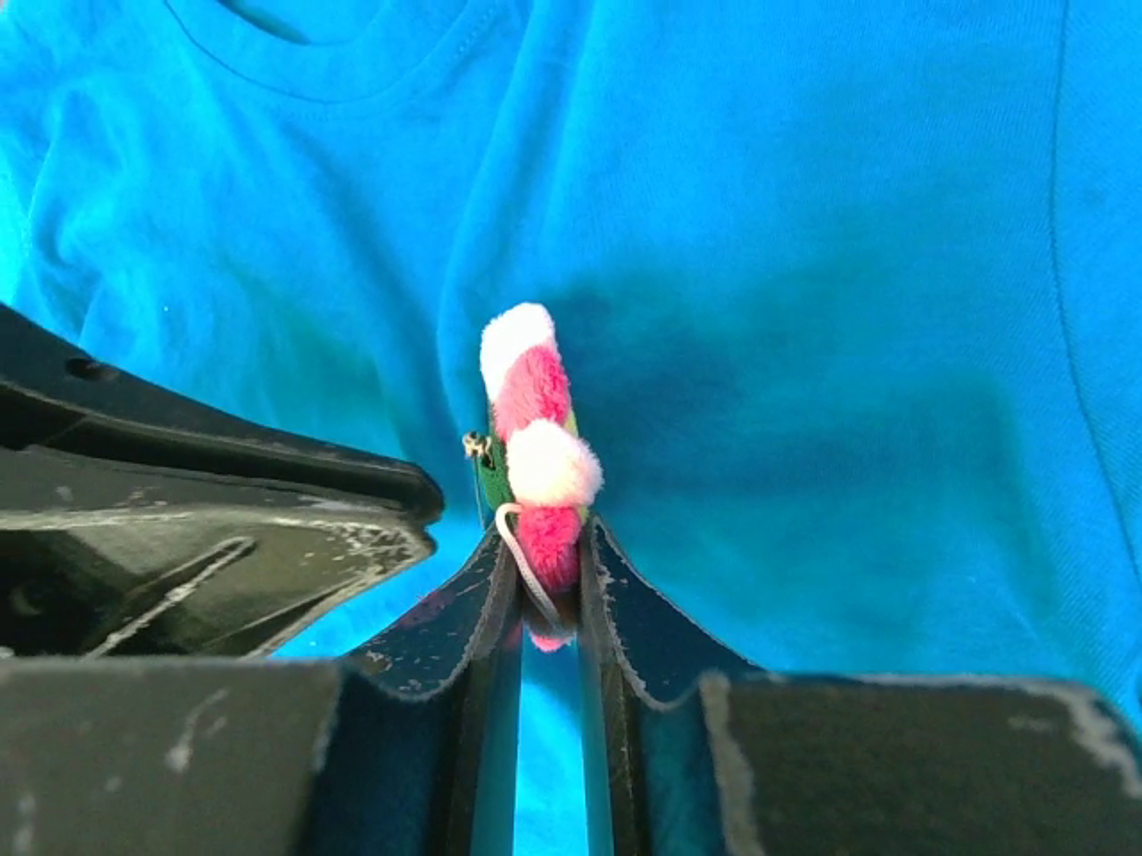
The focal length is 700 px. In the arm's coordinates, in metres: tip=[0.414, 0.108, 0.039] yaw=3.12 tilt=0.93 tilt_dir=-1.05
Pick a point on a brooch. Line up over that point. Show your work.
Brooch: pixel (536, 455)
Going straight down, the gripper lands at: (598, 512)
Gap right in the picture ≈ 0.015 m (measured parallel to the ground, though from here the point appears left of the landing spot)
Gap up in the picture ≈ 0.020 m
Picture right, in the arm's axes = (cos(yaw), sin(yaw)) = (cos(3.12), sin(3.12)) = (-1.000, 0.022)
Picture up, in the arm's axes = (-sin(yaw), cos(yaw)) = (-0.022, -1.000)
Move = gap right × picture right + gap up × picture up = 0.015 × (-1.000, 0.022) + 0.020 × (-0.022, -1.000) = (-0.015, -0.020) m
Goal = tip + move = (0.414, 0.108) + (-0.015, -0.020) = (0.399, 0.088) m
Distance to move = √((-0.015)² + (-0.020)²) = 0.025 m
Lined up already (within 0.02 m)? 0.025 ≥ 0.02, so no
